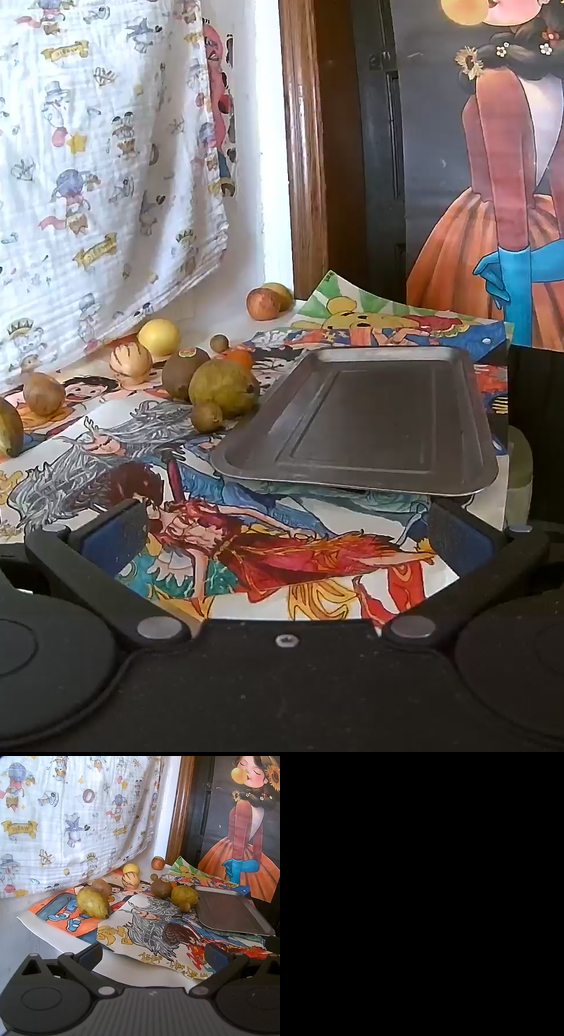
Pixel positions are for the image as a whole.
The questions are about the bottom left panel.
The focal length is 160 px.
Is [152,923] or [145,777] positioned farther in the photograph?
[145,777]

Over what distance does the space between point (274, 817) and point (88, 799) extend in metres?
1.102

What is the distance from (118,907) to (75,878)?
123 mm

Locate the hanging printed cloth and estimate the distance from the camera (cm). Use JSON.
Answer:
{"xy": [55, 821], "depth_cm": 25.1}

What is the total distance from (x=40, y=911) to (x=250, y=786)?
125.1cm

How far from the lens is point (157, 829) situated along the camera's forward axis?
80.8 cm

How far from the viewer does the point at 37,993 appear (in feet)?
0.156

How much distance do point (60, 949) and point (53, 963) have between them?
0.140 meters

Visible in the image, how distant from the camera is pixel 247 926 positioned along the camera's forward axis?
32.1cm

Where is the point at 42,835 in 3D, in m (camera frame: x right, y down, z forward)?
(-0.180, -0.113, 0.238)

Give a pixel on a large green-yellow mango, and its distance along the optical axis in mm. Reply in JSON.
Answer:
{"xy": [93, 904], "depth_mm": 270}

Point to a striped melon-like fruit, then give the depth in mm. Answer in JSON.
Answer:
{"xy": [130, 880], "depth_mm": 443}

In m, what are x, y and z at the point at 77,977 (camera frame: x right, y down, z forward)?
(-0.031, 0.038, 0.066)

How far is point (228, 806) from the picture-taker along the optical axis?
79.2 centimetres

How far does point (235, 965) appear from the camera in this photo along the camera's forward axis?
0.069 metres

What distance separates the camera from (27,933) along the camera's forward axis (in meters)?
0.214

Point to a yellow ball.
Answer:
[130,868]

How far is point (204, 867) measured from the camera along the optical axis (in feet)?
3.240

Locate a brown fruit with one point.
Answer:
(101, 886)

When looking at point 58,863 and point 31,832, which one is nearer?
point 31,832

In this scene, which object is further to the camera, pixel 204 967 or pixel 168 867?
pixel 168 867

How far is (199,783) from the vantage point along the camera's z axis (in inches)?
32.13
